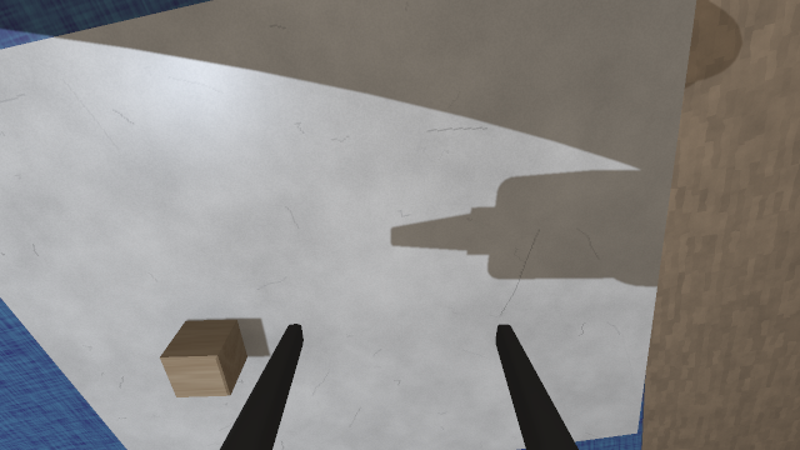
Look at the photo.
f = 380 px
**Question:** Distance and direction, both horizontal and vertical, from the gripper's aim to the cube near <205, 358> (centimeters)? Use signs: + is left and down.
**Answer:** (+9.3, +4.9)

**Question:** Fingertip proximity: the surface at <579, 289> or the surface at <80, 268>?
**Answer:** surface at <579, 289>

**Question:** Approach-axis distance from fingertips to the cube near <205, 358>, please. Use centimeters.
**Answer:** 3.5

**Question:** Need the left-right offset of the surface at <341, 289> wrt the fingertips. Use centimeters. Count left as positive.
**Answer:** +3.0

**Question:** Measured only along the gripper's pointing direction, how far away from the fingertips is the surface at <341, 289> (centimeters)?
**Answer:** 6.4

